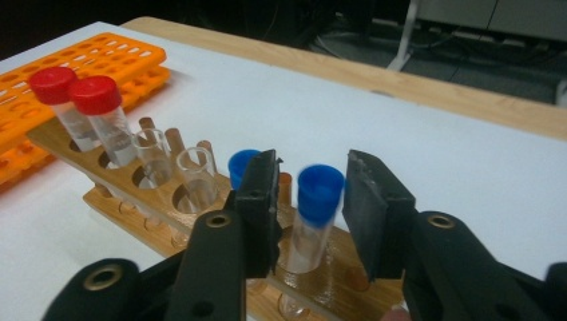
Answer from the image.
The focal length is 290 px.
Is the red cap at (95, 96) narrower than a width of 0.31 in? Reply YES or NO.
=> NO
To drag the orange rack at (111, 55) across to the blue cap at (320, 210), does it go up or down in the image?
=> down
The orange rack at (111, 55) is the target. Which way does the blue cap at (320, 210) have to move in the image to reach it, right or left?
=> left
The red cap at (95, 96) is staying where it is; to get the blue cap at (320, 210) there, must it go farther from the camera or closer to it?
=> farther
